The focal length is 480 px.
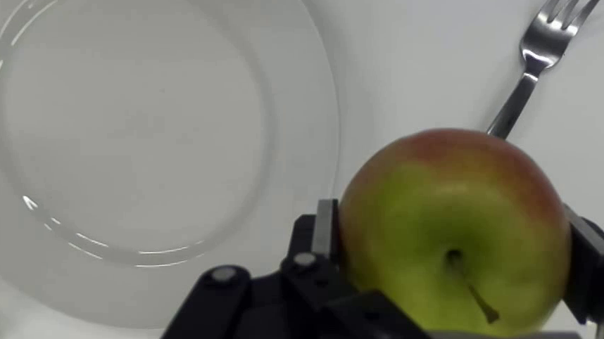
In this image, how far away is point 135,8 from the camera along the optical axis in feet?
0.937

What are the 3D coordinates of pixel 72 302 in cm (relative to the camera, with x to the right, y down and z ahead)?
(-14.7, 8.6, 32.5)

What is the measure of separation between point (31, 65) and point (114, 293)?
0.488 feet

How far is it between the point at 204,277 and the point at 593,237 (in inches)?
4.28

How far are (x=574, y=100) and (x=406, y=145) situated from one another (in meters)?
0.182

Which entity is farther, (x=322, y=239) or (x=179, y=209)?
(x=179, y=209)

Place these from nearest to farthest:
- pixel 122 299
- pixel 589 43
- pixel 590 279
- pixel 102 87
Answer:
pixel 590 279
pixel 589 43
pixel 102 87
pixel 122 299

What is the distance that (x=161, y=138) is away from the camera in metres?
0.301

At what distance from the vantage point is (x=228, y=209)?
1.001ft

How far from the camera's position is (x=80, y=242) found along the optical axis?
32.4 cm

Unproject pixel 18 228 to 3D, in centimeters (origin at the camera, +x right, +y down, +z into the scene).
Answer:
(-17.9, 3.8, 32.4)

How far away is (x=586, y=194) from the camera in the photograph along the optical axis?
280mm

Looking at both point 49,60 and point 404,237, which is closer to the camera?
point 404,237

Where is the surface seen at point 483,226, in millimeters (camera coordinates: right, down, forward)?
(49, 15, 126)

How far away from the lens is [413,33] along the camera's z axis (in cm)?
27.3

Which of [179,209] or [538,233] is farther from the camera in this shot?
[179,209]

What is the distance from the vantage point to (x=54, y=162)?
1.033ft

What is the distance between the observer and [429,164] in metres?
0.133

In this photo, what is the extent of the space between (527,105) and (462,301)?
0.184 meters

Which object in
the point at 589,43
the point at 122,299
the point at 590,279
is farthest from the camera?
the point at 122,299

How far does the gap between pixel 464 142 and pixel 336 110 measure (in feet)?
0.437

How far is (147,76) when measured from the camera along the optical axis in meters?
0.294

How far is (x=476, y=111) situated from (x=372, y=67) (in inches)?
2.64
